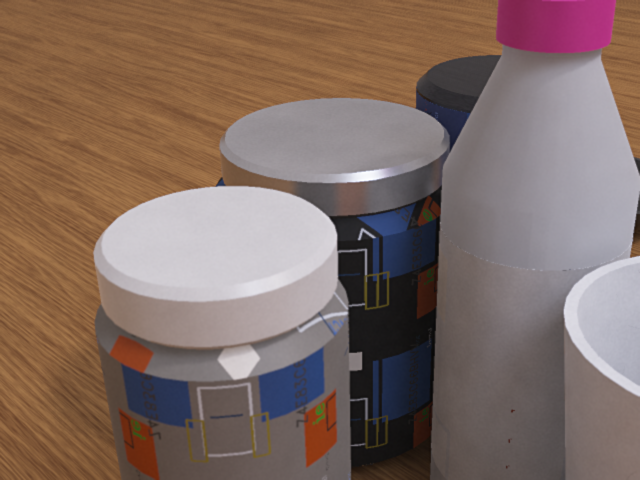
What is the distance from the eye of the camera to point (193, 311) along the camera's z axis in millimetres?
173

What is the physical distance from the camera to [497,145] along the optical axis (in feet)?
0.748

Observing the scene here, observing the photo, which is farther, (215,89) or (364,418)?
(215,89)

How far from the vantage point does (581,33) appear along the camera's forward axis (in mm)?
214

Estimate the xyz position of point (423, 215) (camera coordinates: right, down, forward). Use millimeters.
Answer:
(33, -8, 272)

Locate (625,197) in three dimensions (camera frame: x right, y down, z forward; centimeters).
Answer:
(8.2, -1.1, 22.8)

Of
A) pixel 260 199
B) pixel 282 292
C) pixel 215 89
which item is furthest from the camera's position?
pixel 215 89

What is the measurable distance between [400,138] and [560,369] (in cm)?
9.1

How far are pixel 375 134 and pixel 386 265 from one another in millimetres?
47

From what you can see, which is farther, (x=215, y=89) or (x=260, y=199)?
(x=215, y=89)

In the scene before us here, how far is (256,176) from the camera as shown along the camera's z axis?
0.265 m

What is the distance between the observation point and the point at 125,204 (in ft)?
1.716

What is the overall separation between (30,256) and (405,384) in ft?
0.843

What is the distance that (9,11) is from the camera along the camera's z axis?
1.038 meters

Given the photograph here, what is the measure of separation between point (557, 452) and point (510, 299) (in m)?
0.057

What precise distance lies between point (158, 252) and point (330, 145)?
0.346ft

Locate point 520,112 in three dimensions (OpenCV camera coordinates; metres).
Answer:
(0.053, -0.033, 0.224)

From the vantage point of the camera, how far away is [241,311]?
0.571 feet

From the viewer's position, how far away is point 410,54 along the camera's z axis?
31.97 inches

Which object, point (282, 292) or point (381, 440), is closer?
point (282, 292)

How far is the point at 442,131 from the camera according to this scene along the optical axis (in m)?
0.288

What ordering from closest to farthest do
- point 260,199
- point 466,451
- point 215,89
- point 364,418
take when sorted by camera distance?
point 260,199
point 466,451
point 364,418
point 215,89

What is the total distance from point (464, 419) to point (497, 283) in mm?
52
